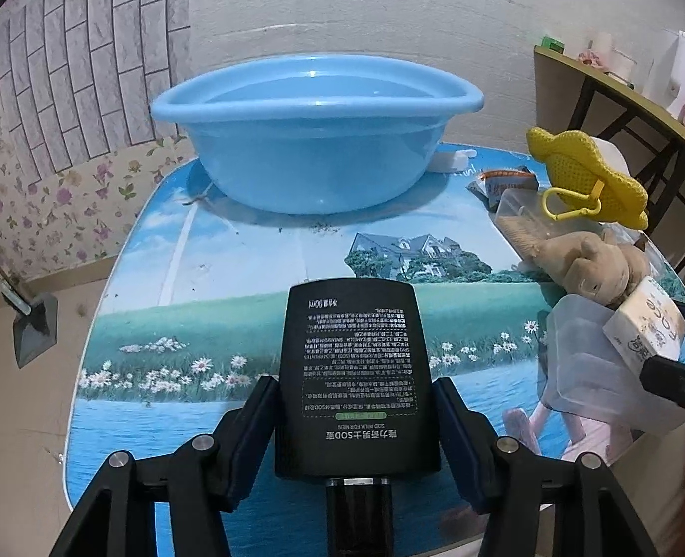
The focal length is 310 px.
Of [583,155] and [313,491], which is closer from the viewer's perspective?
[313,491]

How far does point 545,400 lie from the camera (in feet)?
0.398

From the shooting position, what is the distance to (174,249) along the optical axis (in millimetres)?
194

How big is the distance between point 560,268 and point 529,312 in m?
0.034

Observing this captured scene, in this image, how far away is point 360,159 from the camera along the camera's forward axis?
0.168 metres

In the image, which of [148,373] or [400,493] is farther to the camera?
[148,373]

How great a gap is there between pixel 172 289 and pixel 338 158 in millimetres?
126

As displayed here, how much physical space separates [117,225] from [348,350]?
994 mm

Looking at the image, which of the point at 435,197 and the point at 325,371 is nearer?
the point at 325,371

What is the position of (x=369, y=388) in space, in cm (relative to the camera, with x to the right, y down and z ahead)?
(1.0, 3.9, 10.4)

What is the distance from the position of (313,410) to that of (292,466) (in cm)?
2.1

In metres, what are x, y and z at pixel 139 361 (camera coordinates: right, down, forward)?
(-0.110, 0.042, 0.135)

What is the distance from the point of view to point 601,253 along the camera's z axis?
0.129 metres

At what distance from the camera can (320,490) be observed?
10.0cm

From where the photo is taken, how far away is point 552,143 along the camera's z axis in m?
0.161

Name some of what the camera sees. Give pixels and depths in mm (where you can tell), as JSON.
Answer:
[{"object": "packet", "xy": [646, 324]}, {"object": "flat black lotion bottle", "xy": [351, 369], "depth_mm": 109}, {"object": "shelf", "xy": [651, 104]}, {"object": "blue basin", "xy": [312, 134], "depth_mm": 142}]

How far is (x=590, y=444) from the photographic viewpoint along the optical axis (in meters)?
0.101

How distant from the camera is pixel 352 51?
1.879ft
